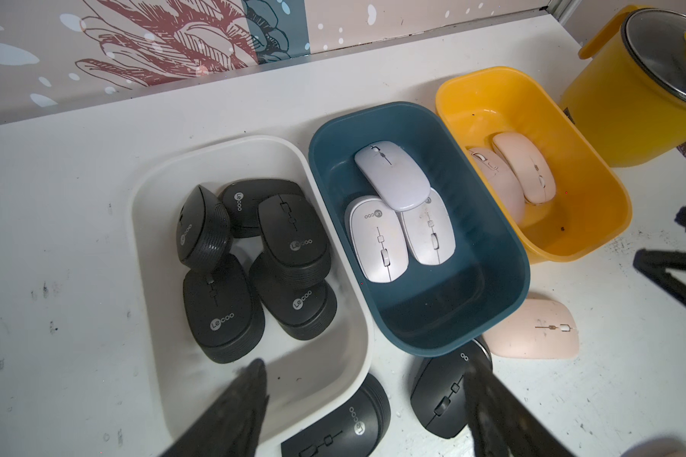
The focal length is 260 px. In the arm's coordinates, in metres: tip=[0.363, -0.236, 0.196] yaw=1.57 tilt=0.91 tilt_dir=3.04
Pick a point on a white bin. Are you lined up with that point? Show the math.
White bin: at (138, 189)
Spot straight below the gripper: (341, 358)
Gap right in the image: about -0.190 m
Gap up in the image: about 0.130 m
Image right, in the arm's axes = (cos(yaw), sin(yaw)) = (cos(1.57), sin(1.57)) = (0.001, 1.000)
Image up, in the arm's axes = (-sin(yaw), cos(yaw)) = (-1.000, 0.001)
Move = gap right * image right + gap up * image up = -0.190 * (0.001, 1.000) + 0.130 * (-1.000, 0.001) = (-0.130, -0.190) m
Goal = tip + move = (0.363, -0.236) + (-0.130, -0.190) = (0.233, -0.426) m
Length of the move = sqrt((-0.130)^2 + (-0.190)^2) = 0.230 m
Lined up (within 0.02 m)? 0.230 >= 0.02, so no
